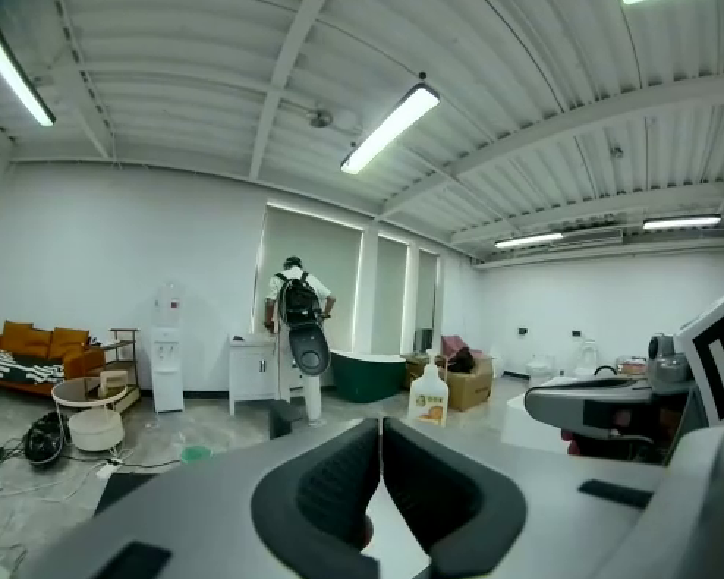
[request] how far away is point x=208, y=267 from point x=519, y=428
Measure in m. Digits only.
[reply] 3.68
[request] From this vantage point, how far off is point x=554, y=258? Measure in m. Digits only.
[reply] 3.82
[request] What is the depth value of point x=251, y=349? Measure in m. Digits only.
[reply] 2.25
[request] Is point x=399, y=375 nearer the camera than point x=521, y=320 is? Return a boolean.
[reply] True
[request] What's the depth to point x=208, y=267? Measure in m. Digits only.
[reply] 2.58
